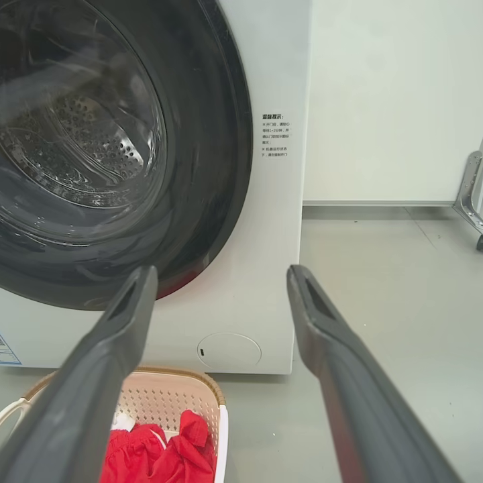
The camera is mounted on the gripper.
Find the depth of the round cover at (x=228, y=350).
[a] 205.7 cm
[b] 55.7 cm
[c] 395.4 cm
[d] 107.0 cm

b

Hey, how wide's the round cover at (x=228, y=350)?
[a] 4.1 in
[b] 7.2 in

a

